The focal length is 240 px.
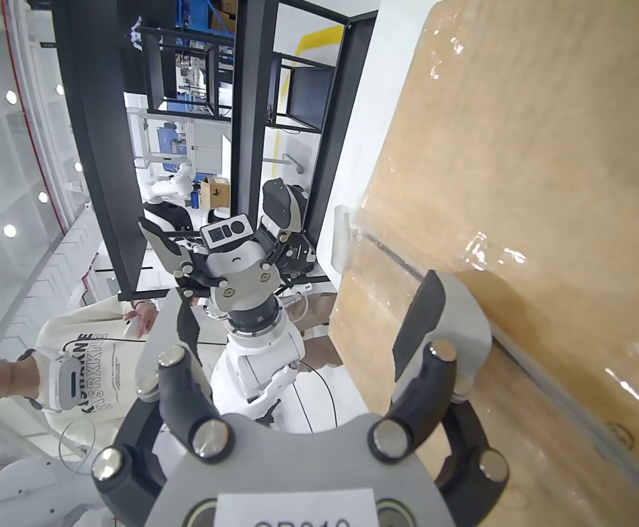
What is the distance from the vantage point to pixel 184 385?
7.2cm

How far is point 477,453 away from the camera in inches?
2.64

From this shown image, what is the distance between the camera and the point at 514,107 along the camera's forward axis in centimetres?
7.8

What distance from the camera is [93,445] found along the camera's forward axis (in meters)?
0.76

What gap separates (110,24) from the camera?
471 millimetres

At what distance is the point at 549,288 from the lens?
7.8cm

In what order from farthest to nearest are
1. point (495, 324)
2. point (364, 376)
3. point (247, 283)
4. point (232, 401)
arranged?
point (232, 401) → point (247, 283) → point (364, 376) → point (495, 324)

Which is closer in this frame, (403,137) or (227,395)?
(403,137)

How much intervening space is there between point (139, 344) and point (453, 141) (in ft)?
3.30

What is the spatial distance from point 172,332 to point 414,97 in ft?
0.51

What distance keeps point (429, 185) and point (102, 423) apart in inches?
45.31

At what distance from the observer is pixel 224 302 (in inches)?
9.53

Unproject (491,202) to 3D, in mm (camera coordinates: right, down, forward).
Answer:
(72, -25, 91)

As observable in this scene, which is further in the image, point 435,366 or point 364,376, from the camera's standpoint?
point 364,376

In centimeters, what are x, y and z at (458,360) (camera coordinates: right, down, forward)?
(4.6, 3.0, 7.4)

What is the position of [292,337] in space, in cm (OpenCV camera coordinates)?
(-2.6, 9.7, 32.6)

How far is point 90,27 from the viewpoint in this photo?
386mm

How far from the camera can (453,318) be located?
0.08 meters

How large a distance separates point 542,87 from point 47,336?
1190 millimetres

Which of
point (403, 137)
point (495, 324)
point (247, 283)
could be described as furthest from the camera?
point (247, 283)

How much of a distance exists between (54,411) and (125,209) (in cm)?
71.9

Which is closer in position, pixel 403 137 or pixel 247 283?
pixel 403 137

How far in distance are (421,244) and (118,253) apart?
2.251ft
